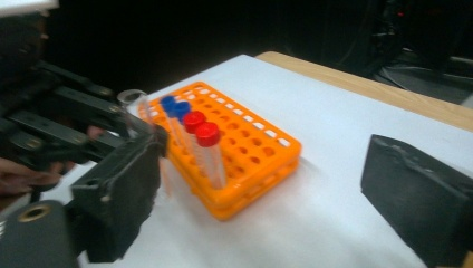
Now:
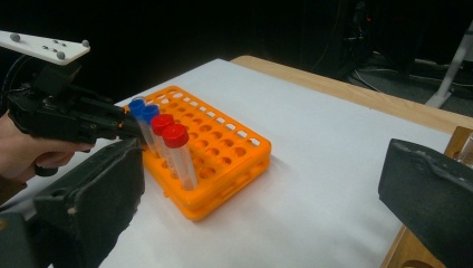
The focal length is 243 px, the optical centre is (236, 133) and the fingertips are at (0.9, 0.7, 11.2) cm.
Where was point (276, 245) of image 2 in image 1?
[304, 249]
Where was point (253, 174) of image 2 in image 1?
[282, 175]
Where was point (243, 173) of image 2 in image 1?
[272, 174]
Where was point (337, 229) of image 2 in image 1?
[365, 235]
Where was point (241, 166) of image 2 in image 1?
[270, 167]
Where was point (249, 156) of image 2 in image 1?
[278, 157]
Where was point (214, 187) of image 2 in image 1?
[242, 186]
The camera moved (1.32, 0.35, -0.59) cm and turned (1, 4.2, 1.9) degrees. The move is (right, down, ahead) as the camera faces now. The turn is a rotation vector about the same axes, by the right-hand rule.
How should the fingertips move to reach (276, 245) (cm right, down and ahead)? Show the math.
In image 1: (304, 249)
Lens distortion: small, but there's too little parallax to triangulate reliably
Depth by eye ~ 24.0 cm
Right of the camera = (x - centre x) * depth / focal length = (276 - 236) * 24.0 / 243 = 4.0 cm
Down from the camera = (y - centre y) * depth / focal length = (245 - 133) * 24.0 / 243 = 11.1 cm
Offset = (right, down, depth) - fingertips = (4.0, 11.1, 24.0) - (0.9, 0.7, 11.2) = (3.1, 10.4, 12.8) cm
If I closed now, would that point be between the fingertips? no
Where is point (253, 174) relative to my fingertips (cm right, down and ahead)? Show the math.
In image 1: (282, 175)
Lens distortion: small
With the camera's turn undone = (282, 175) rotated by (-1, -4.2, -1.9) degrees = (265, 178)
Disparity in x = 265 - 253 = 12 px
Pixels from centre = 265 - 236 = 29 px
Depth = (focal length * move right - pixels from centre * move ahead) / disparity = (243 * 1.32 - 29 * (-0.59)) / 12 = (320.76 - (-17.11)) / 12 = 337.87 / 12 = 28.2 cm
Right of the camera = (x - centre x) * depth / focal length = (253 - 236) * 28.2 / 243 = 2.0 cm
Down from the camera = (y - centre y) * depth / focal length = (174 - 133) * 28.2 / 243 = 4.8 cm
Offset = (right, down, depth) - fingertips = (2.0, 4.8, 28.2) - (0.9, 0.7, 11.2) = (1.1, 4.1, 17.0) cm
If I closed now, would that point be between the fingertips? no
